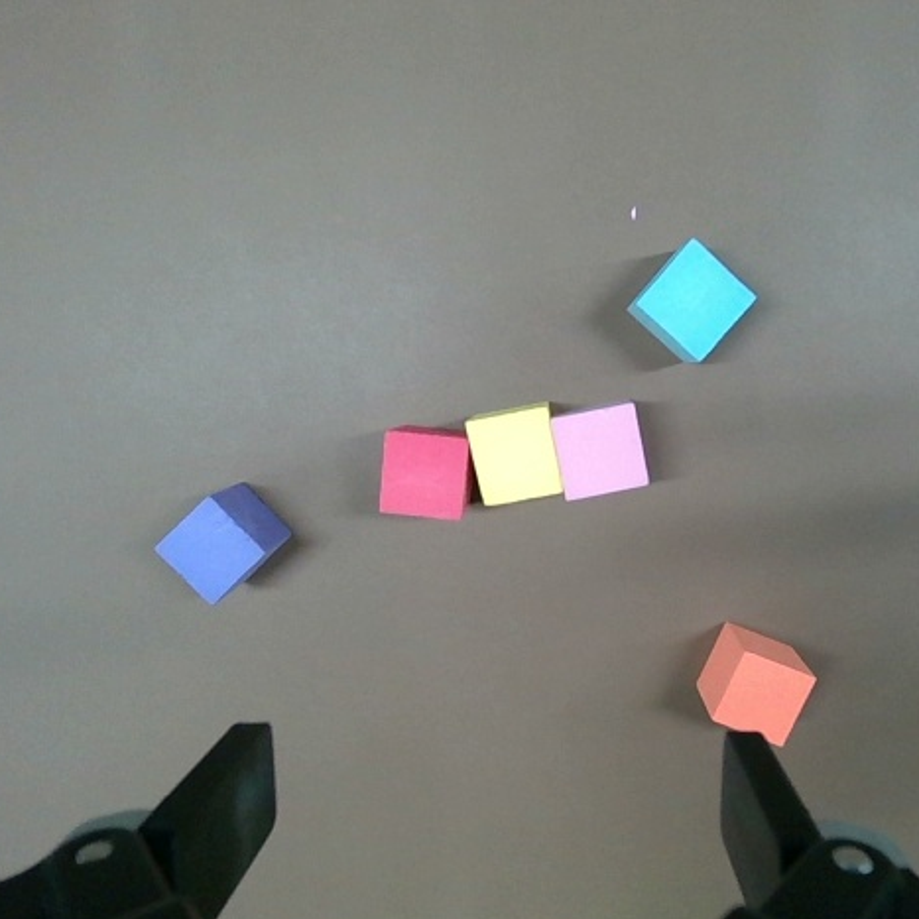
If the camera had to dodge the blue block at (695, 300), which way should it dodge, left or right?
Left.
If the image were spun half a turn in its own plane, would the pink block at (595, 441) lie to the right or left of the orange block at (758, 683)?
Right.
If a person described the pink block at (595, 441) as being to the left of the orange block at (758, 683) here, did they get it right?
Yes.
